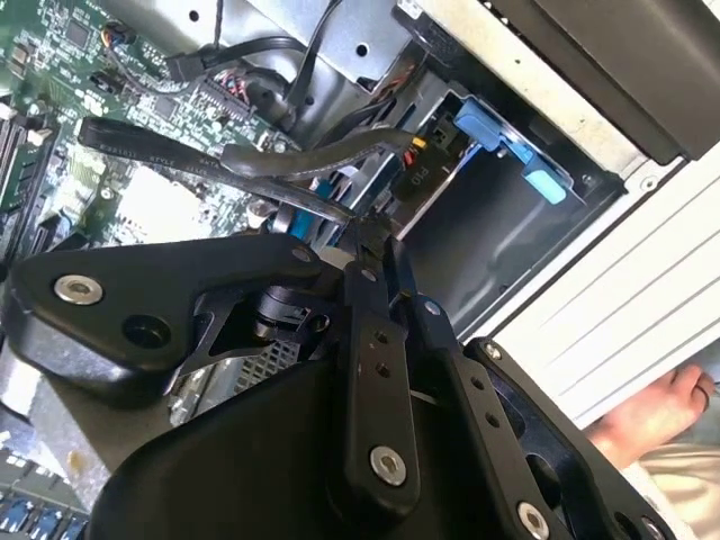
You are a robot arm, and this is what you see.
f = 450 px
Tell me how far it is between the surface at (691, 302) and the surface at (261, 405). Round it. 0.42m
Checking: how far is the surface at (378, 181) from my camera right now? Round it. 0.17m
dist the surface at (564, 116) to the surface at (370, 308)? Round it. 0.09m
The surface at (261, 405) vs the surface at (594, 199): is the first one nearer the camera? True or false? True
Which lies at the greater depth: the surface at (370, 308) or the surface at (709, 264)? The surface at (709, 264)
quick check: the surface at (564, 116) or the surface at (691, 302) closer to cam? The surface at (564, 116)
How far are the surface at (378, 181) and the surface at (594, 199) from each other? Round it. 0.08m
